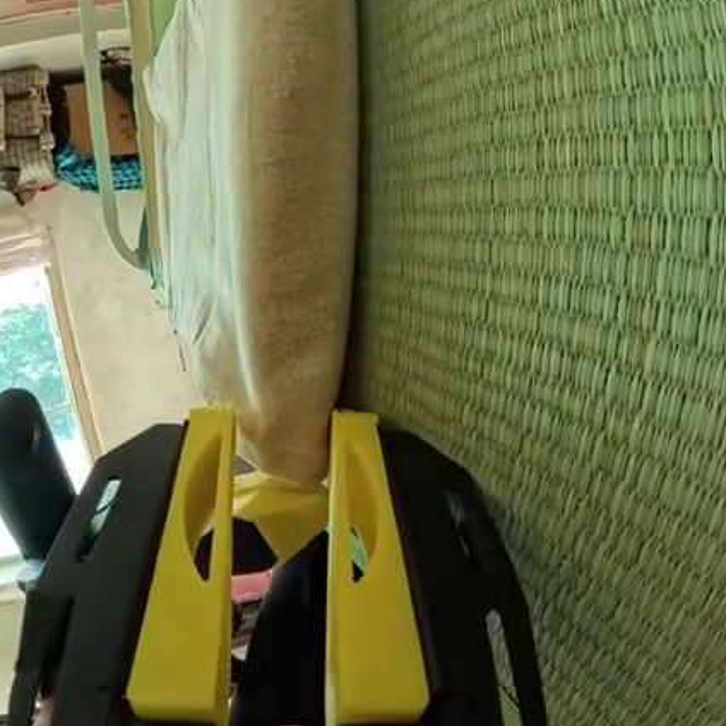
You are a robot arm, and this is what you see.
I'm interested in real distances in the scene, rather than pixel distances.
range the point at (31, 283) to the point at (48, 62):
127.6 centimetres
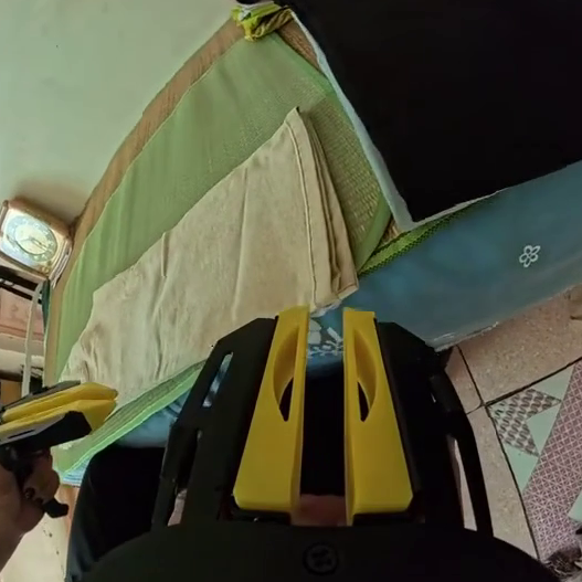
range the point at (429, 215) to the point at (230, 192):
25.6 centimetres
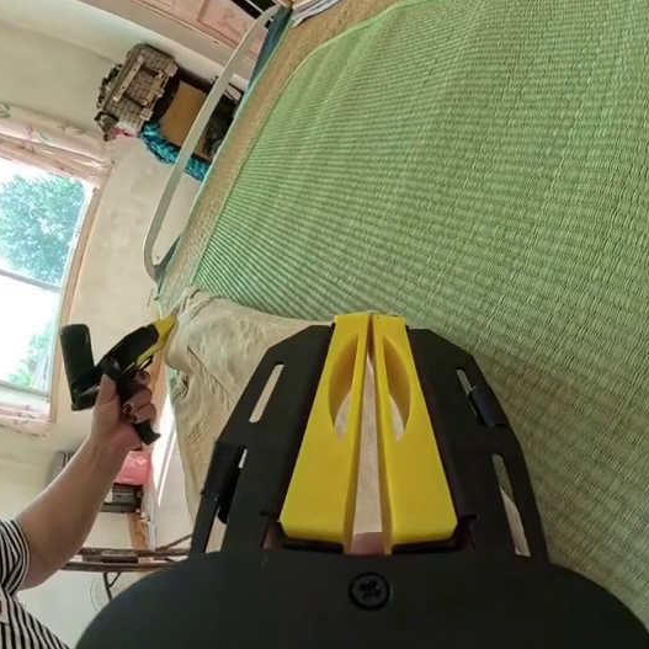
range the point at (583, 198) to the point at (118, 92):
210.1 centimetres
